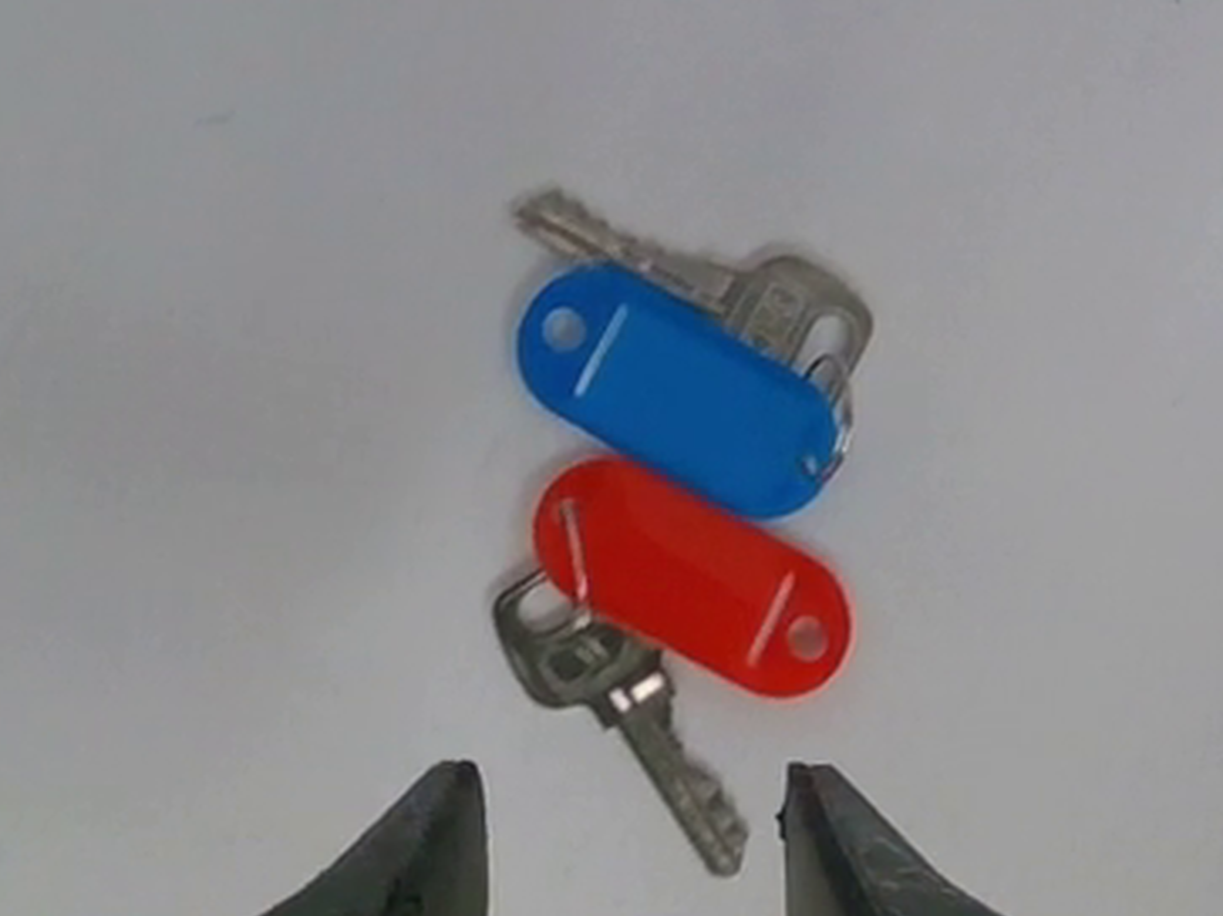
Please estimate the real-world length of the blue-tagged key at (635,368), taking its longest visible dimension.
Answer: 1.9 inches.
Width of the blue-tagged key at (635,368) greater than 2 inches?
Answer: No.
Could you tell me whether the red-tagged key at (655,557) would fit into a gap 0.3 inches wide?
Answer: No.
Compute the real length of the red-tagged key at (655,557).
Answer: 1.9 inches.
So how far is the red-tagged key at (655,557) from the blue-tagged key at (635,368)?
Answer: 1.0 inches.
